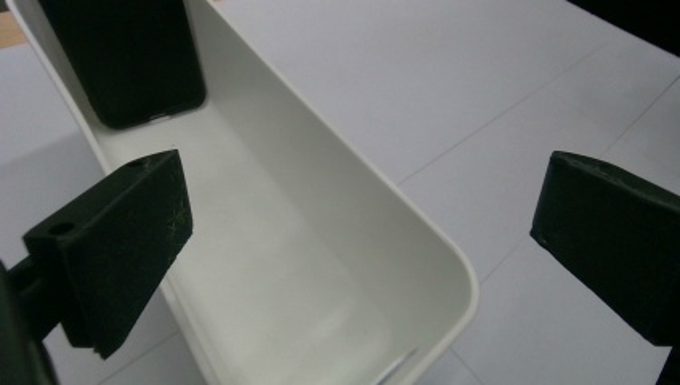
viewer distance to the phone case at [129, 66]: 238mm
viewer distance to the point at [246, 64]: 205mm
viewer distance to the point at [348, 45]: 376mm
